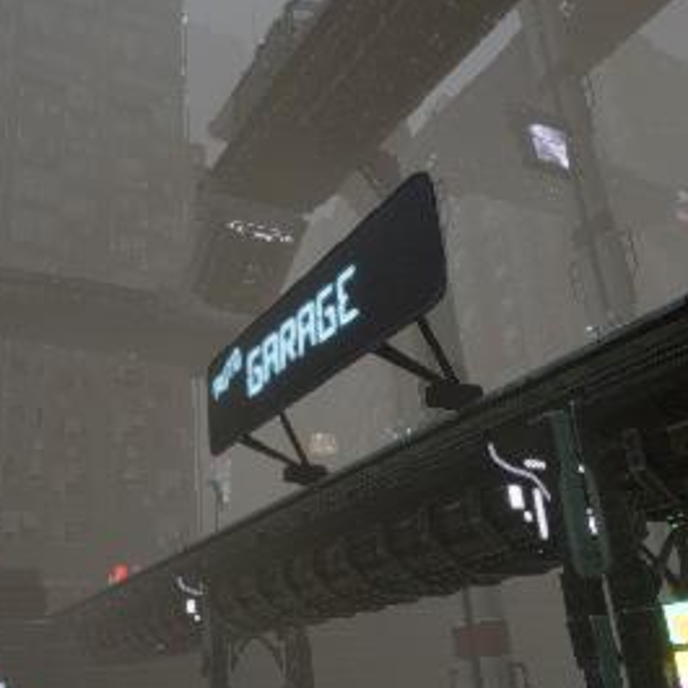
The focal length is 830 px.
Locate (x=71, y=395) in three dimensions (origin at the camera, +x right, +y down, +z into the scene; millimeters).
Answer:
(-16094, 3067, 47758)

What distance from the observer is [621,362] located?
11.3m

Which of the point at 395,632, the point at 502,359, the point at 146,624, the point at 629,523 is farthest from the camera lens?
the point at 502,359

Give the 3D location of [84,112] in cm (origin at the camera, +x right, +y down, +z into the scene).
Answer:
(-1780, -1569, 5596)

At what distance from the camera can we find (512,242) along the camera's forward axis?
242 ft

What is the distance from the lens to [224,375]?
1657 cm

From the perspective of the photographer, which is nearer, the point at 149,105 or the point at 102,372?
the point at 102,372

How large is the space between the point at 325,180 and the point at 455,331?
9.80 meters

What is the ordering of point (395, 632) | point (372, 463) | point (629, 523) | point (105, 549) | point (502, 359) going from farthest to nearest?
point (502, 359)
point (105, 549)
point (395, 632)
point (372, 463)
point (629, 523)

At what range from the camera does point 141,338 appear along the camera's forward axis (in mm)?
42498

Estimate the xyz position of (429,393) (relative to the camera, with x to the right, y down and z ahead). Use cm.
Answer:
(122, 73, 1228)

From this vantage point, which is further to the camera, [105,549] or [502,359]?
[502,359]

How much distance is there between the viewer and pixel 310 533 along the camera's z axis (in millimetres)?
17245

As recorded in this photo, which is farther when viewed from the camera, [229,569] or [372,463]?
[229,569]

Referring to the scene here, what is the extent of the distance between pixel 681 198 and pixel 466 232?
1868 cm

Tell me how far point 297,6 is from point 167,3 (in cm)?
3565

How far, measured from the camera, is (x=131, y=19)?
62690mm

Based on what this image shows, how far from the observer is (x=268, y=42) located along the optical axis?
1319 inches

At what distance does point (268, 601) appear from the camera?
19.2m

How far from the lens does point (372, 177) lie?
34.0 m

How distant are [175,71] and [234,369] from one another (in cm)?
5114

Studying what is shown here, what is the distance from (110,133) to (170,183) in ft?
17.2

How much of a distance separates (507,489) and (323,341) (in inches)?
144
